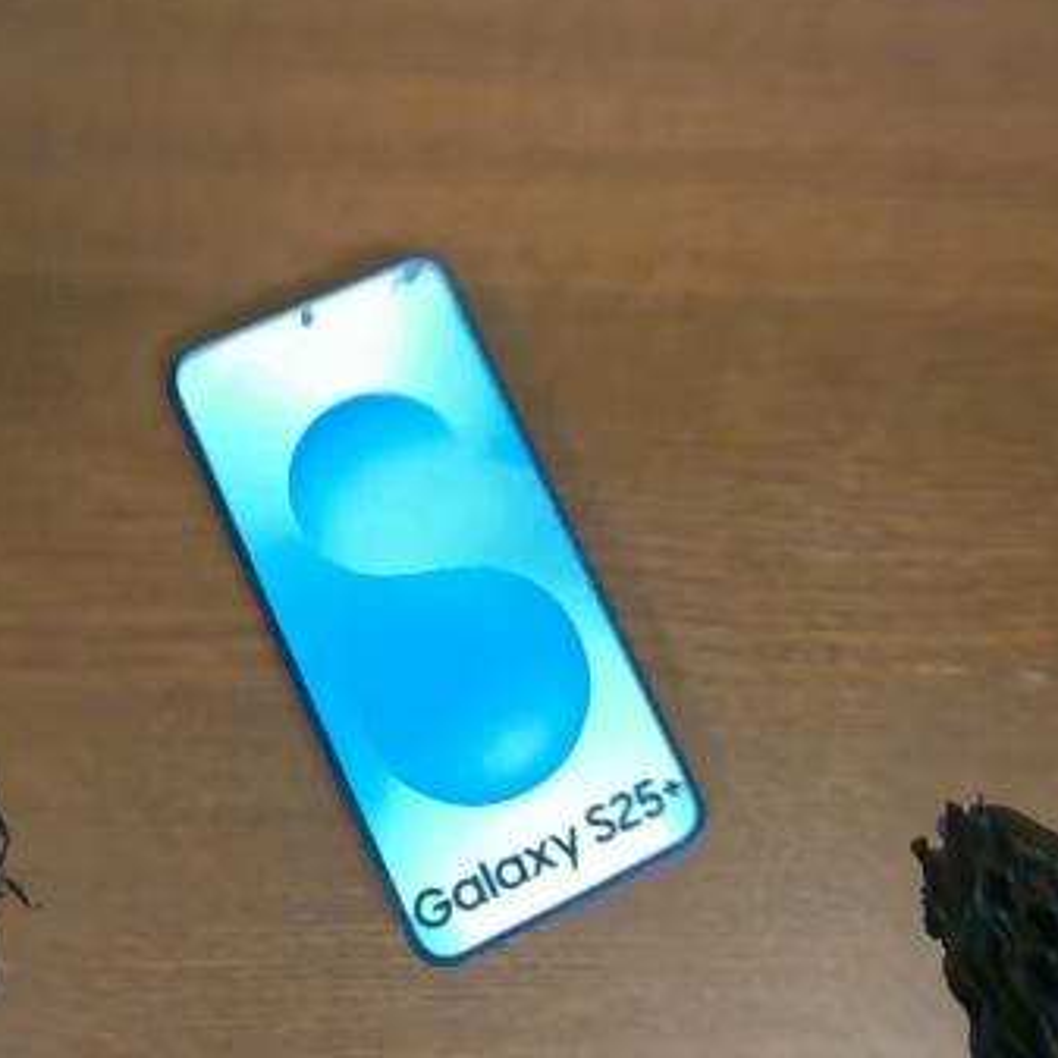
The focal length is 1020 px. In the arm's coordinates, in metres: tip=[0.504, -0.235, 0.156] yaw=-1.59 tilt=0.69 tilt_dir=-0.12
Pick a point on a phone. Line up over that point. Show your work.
Phone: pixel (507, 761)
Spot straight below the gripper: (424, 781)
Gap right in the image ≈ 0.020 m
Gap up in the image ≈ 0.004 m
Image right, in the arm's axes = (cos(yaw), sin(yaw)) = (cos(-1.59), sin(-1.59)) = (-0.019, -1.000)
Image up, in the arm's axes = (-sin(yaw), cos(yaw)) = (1.000, -0.019)
Move = gap right × image right + gap up × image up = 0.020 × (-0.019, -1.000) + 0.004 × (1.000, -0.019) = (0.004, -0.020) m
Goal = tip + move = (0.504, -0.235) + (0.004, -0.020) = (0.508, -0.255) m
Distance to move = √(0.004² + (-0.020)²) = 0.02040 m
Lined up already (within 0.02 m)? 0.02040 ≥ 0.02, so no
